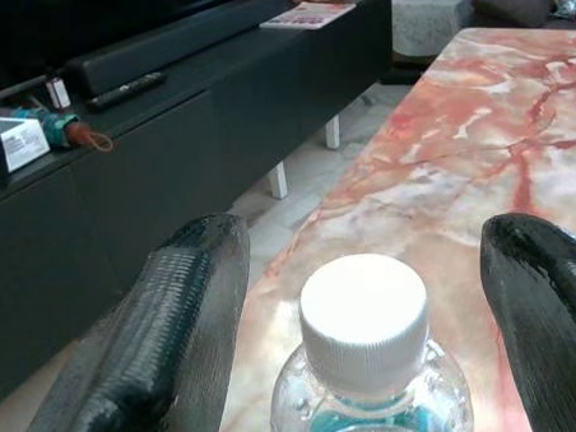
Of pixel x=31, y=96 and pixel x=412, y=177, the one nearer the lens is pixel x=412, y=177.
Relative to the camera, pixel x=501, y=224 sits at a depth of 9.2cm.
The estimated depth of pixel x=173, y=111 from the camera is 108.3cm.
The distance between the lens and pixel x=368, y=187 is 41.8cm.
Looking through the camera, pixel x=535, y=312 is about 7.7cm away.
